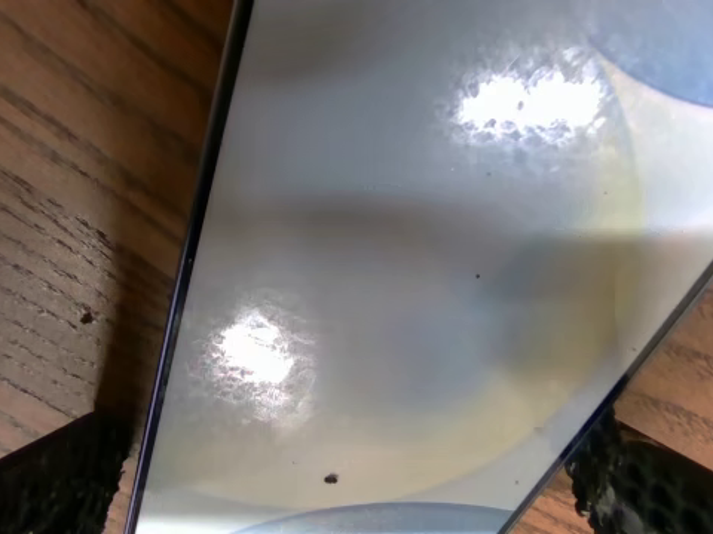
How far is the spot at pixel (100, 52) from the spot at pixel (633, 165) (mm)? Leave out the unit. 77
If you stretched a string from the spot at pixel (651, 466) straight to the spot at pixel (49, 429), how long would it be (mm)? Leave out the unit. 110
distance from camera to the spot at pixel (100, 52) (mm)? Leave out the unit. 63
